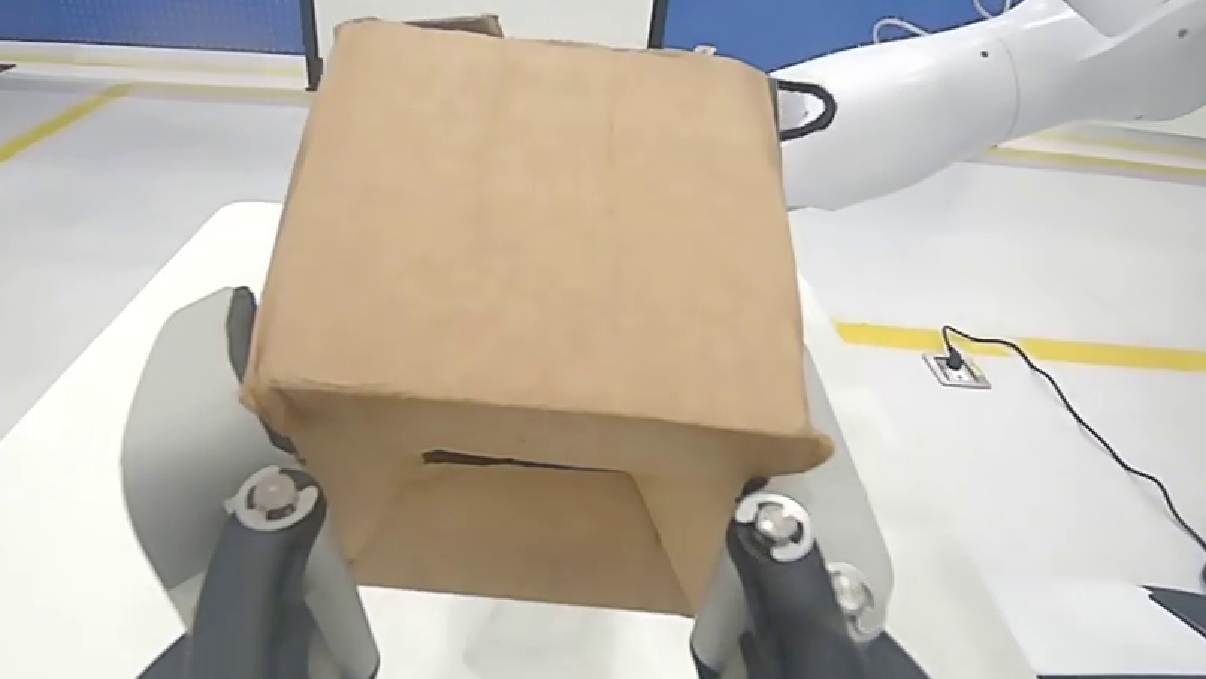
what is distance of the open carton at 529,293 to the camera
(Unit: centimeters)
10.3 cm
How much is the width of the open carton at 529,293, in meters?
0.077 m
